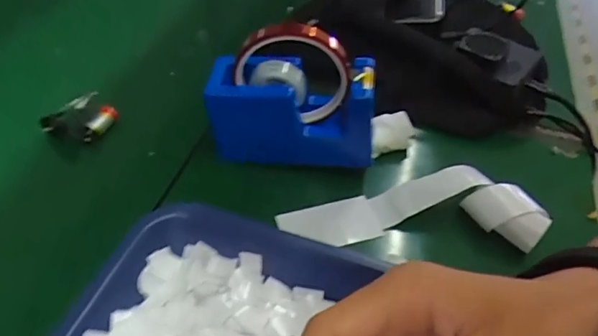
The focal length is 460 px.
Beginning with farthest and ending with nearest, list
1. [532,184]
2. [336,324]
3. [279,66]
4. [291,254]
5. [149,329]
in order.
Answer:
[532,184], [279,66], [291,254], [149,329], [336,324]

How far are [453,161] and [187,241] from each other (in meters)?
0.274

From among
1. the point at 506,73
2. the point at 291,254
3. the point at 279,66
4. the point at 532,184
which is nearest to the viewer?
the point at 291,254

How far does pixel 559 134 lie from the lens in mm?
456

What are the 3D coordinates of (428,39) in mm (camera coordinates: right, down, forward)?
(125, -125, 443)

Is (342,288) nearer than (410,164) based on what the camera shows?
Yes

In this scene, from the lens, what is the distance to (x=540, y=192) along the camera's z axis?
0.494m

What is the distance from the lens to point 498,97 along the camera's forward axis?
0.434 meters

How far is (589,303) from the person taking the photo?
202 millimetres

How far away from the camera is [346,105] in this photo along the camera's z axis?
0.361m

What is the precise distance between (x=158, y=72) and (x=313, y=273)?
1.169 ft

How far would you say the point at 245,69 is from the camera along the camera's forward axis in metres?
0.352

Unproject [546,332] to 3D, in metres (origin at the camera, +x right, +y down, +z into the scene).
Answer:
(0.098, 0.065, 0.181)

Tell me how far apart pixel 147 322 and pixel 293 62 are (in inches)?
8.36

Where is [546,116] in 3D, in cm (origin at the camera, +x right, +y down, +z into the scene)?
(24.5, -5.1, 45.2)

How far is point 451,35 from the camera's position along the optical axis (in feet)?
1.554

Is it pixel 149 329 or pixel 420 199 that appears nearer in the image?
pixel 149 329

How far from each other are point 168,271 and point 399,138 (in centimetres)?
23.4

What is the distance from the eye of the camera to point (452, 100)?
0.425 meters

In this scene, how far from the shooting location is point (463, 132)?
1.446 ft

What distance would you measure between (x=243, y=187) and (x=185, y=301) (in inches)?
6.96

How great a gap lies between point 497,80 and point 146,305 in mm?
358

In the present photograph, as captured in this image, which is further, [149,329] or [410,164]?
[410,164]
